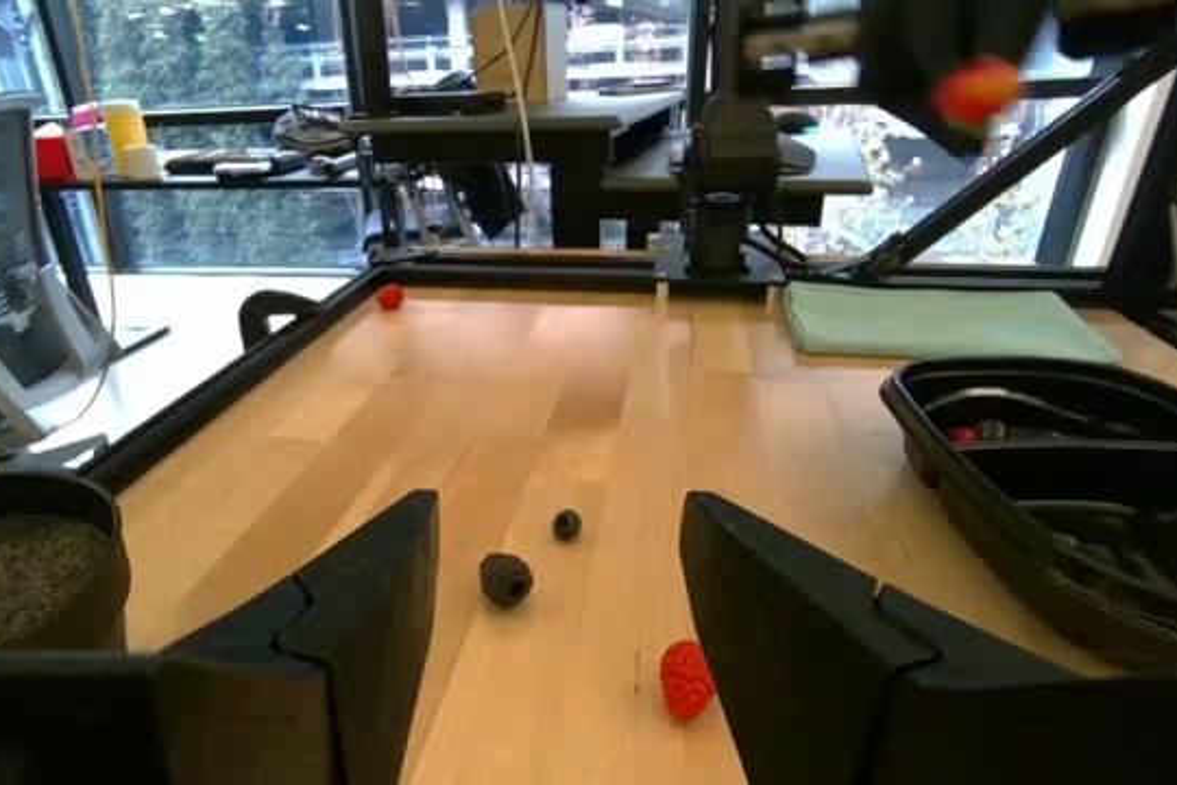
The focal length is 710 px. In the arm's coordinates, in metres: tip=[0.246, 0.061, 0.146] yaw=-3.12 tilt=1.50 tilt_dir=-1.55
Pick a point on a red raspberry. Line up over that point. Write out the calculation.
Red raspberry: pixel (685, 677)
Going straight down, the gripper lands: below the picture
Gap right in the picture ≈ 0.058 m
Gap up in the picture ≈ 0.121 m
Picture right, in the arm's axes = (cos(yaw), sin(yaw)) = (cos(-3.12), sin(-3.12)) = (-1.000, -0.022)
Picture up, in the arm's axes = (-sin(yaw), cos(yaw)) = (0.022, -1.000)
Move = gap right × picture right + gap up × picture up = 0.058 × (-1.000, -0.022) + 0.121 × (0.022, -1.000) = (-0.055, -0.122) m
New position = tip + move = (0.246, 0.061) + (-0.055, -0.122) = (0.191, -0.061) m
Distance to move = √((-0.055)² + (-0.122)²) = 0.134 m
Lined up already (within 0.02 m)? 0.134 ≥ 0.02, so no
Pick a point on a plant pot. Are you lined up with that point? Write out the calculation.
Plant pot: pixel (11, 493)
Going straight down, the gripper lands: below the picture
Gap right in the picture ≈ -0.200 m
Gap up in the picture ≈ 0.136 m
Picture right, in the arm's axes = (cos(yaw), sin(yaw)) = (cos(-3.12), sin(-3.12)) = (-1.000, -0.022)
Picture up, in the arm's axes = (-sin(yaw), cos(yaw)) = (0.022, -1.000)
Move = gap right × picture right + gap up × picture up = -0.200 × (-1.000, -0.022) + 0.136 × (0.022, -1.000) = (0.203, -0.132) m
New position = tip + move = (0.246, 0.061) + (0.203, -0.132) = (0.449, -0.071) m
Distance to move = √(0.203² + (-0.132)²) = 0.242 m
Lined up (within 0.02 m)? 0.242 ≥ 0.02, so no
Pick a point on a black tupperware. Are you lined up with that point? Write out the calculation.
Black tupperware: pixel (1069, 487)
Going straight down, the gripper lands: below the picture
Gap right in the picture ≈ 0.285 m
Gap up in the picture ≈ 0.229 m
Picture right, in the arm's axes = (cos(yaw), sin(yaw)) = (cos(-3.12), sin(-3.12)) = (-1.000, -0.022)
Picture up, in the arm's axes = (-sin(yaw), cos(yaw)) = (0.022, -1.000)
Move = gap right × picture right + gap up × picture up = 0.285 × (-1.000, -0.022) + 0.229 × (0.022, -1.000) = (-0.280, -0.235) m
New position = tip + move = (0.246, 0.061) + (-0.280, -0.235) = (-0.034, -0.174) m
Distance to move = √((-0.280)² + (-0.235)²) = 0.366 m
Lined up (within 0.02 m)? 0.366 ≥ 0.02, so no
